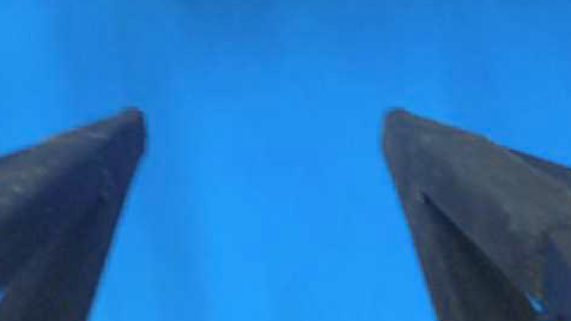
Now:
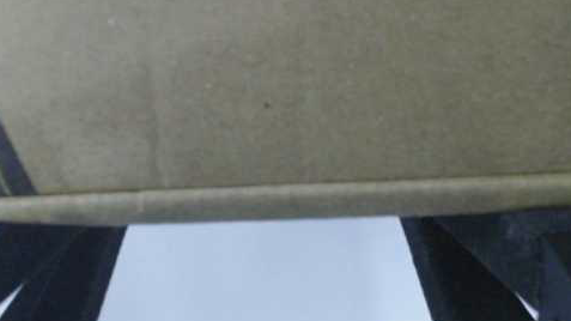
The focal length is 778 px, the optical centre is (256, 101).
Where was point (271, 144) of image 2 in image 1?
out of view
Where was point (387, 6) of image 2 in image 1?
out of view
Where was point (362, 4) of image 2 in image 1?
out of view
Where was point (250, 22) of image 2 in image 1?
out of view
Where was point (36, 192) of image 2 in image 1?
out of view
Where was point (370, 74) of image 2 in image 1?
out of view
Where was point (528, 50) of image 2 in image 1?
out of view
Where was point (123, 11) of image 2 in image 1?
out of view
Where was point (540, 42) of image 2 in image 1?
out of view
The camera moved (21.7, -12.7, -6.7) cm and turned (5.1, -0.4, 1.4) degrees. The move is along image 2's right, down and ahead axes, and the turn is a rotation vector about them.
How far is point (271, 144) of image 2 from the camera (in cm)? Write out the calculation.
In image 1: out of view, so can't triangulate
Depth ≈ 9.7 cm
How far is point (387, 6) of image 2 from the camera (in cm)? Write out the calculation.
In image 1: out of view, so can't triangulate
Depth ≈ 8.9 cm
